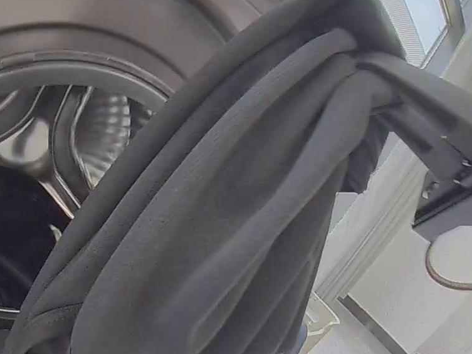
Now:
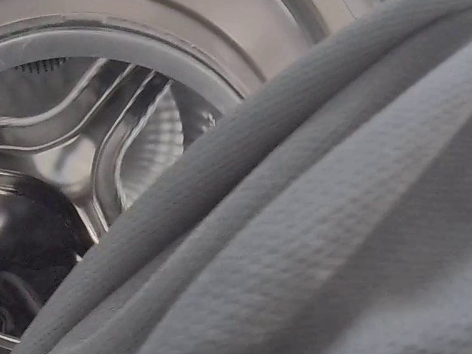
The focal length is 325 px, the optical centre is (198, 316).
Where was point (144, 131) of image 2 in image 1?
[91, 103]
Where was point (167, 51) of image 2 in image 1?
[90, 68]
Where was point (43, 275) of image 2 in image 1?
[23, 249]
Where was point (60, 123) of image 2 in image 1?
[13, 111]
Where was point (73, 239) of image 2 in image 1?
[43, 211]
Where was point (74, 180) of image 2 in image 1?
[35, 158]
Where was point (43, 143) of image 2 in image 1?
[1, 132]
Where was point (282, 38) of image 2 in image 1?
[184, 31]
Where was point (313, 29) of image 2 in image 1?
[210, 17]
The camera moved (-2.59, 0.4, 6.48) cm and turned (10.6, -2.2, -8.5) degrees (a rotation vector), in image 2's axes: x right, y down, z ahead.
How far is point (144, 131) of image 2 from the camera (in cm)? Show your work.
Same point in image 1: (91, 103)
Lens distortion: too large to triangulate
Depth ~ 43.0 cm
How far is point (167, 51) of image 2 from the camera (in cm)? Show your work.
Same point in image 1: (90, 68)
Lens distortion: too large to triangulate
Depth ~ 14.6 cm
